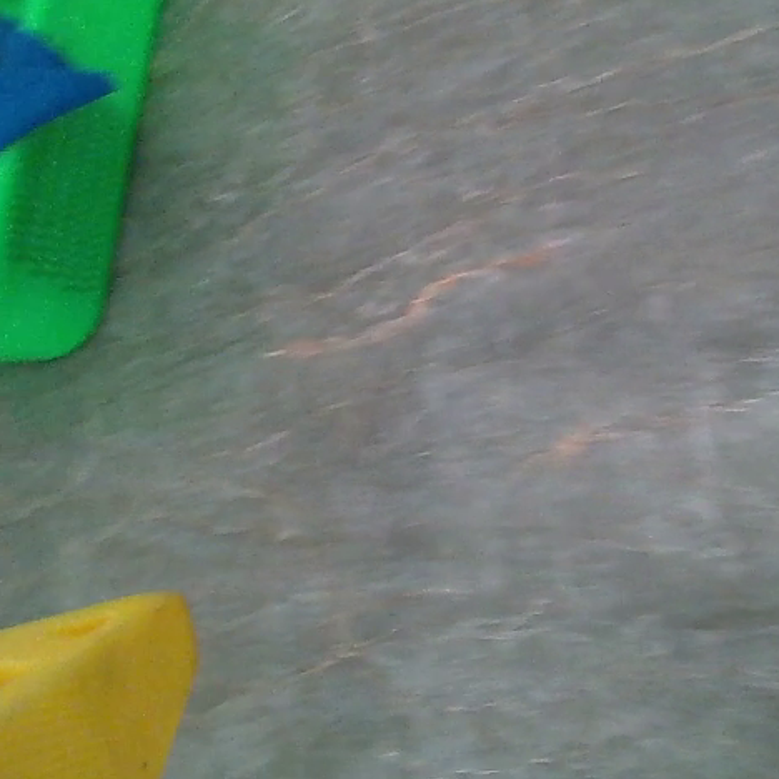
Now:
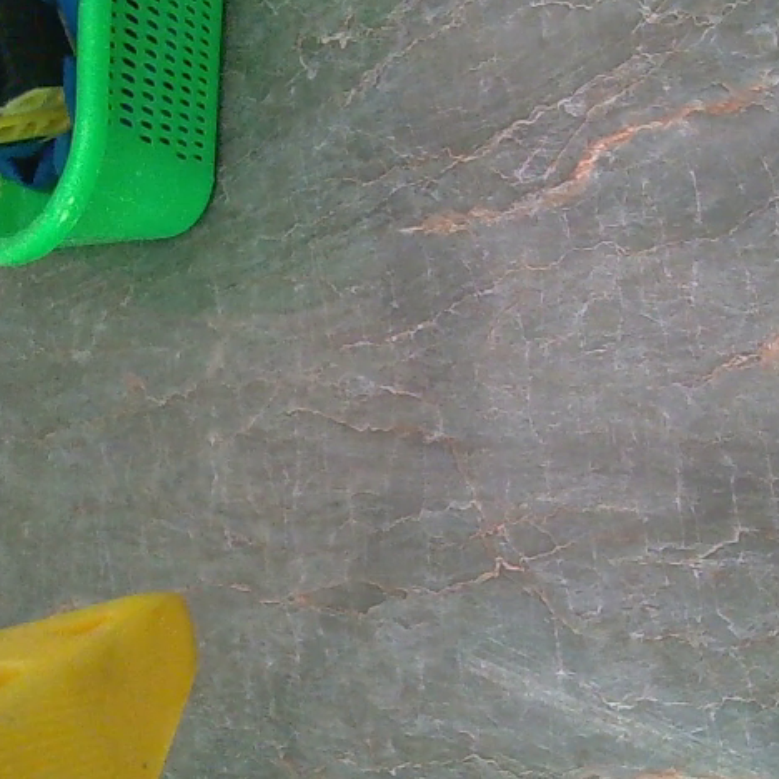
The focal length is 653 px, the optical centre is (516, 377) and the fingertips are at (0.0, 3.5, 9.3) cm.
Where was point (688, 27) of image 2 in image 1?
[495, 203]
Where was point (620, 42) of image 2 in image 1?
[447, 211]
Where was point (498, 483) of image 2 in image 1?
[340, 575]
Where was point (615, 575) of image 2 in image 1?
[437, 652]
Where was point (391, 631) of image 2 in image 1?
[233, 731]
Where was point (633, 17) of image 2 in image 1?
[456, 193]
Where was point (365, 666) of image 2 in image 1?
[208, 770]
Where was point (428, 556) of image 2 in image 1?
[272, 649]
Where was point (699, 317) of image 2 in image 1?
[505, 423]
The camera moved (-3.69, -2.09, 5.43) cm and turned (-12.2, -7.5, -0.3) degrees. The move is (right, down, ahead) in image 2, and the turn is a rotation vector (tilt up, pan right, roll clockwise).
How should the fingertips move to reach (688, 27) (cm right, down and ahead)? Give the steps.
Match in image 1: (495, 203)
Lens distortion: small
Corrected for the turn = (495, 203) rotated by (12.2, 7.5, 0.3) degrees = (584, 41)
Disparity in x = 584 − 688 = -104 px
Pixels from centre = 584 − 516 = 68 px
Depth = (focal length × move right − pixels from centre × move ahead) / disparity = (653 × (-3.69) − 68 × 5.43) / (-104) = (-2409.57 − 369.24) / (-104) = -2778.81 / (-104) = 26.7 cm
Right of the camera ≈ 7.1 cm
Down from the camera ≈ -14.5 cm
From the fingertips = (right, down, depth) − fingertips = (7.1, -14.5, 26.7) − (0.0, 3.5, 9.3) = (7.1, -18.0, 17.4) cm
Between the fingers? no
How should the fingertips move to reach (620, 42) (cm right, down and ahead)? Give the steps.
Match in image 1: (447, 211)
Lens distortion: small
Corrected for the turn = (447, 211) rotated by (12.2, 7.5, 0.3) degrees = (532, 53)
Disparity in x = 532 − 620 = -88 px
Pixels from centre = 532 − 516 = 16 px
Depth = (focal length × move right − pixels from centre × move ahead) / disparity = (653 × (-3.69) − 16 × 5.43) / (-88) = (-2409.57 − 86.88) / (-88) = -2496.45 / (-88) = 28.4 cm
Right of the camera ≈ 4.6 cm
Down from the camera ≈ -14.7 cm
From the fingertips = (right, down, depth) − fingertips = (4.6, -14.7, 28.4) − (0.0, 3.5, 9.3) = (4.6, -18.2, 19.1) cm
Between the fingers? no
